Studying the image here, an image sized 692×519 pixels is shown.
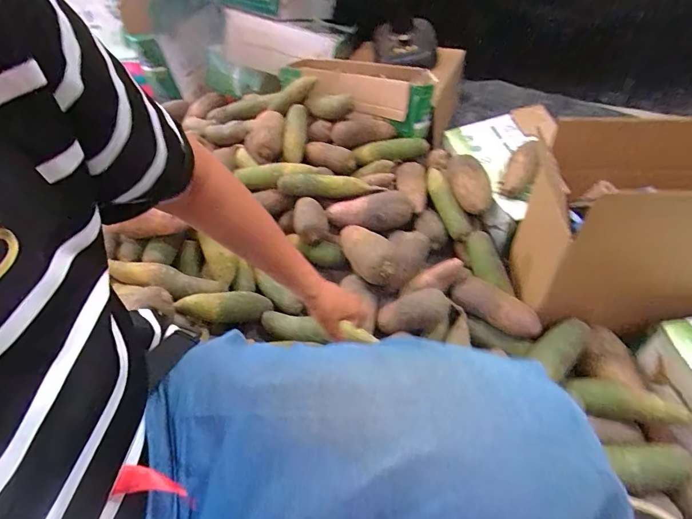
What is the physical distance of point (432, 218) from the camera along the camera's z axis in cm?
89.9

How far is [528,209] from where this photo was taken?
80.0 centimetres

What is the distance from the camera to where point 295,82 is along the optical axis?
43.00 inches

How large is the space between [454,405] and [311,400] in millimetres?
89

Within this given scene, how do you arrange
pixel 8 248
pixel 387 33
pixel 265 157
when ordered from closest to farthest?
pixel 8 248 → pixel 265 157 → pixel 387 33

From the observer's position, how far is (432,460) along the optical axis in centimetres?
19.3

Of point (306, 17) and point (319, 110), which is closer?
point (319, 110)

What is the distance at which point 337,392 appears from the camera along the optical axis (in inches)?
9.29

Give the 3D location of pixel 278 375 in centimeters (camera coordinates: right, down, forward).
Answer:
(-4.5, 7.8, 27.0)

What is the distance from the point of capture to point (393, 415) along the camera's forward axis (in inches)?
8.30

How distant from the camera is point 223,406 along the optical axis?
0.289 meters

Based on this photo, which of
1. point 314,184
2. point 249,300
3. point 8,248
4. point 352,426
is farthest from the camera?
point 314,184

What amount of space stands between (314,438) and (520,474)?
11.4cm

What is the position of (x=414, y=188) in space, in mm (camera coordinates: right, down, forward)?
(166, -172, 964)

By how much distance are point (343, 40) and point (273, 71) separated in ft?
0.728

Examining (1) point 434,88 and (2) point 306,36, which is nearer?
(1) point 434,88

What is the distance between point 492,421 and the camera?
18.8 cm

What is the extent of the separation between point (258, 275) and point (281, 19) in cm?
73.4

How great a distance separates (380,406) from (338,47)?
1.205 m

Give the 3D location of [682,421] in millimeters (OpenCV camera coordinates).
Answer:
(462, 223, 550)

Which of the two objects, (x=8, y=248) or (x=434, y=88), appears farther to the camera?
(x=434, y=88)

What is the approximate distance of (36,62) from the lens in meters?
0.172

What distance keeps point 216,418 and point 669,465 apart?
577 mm
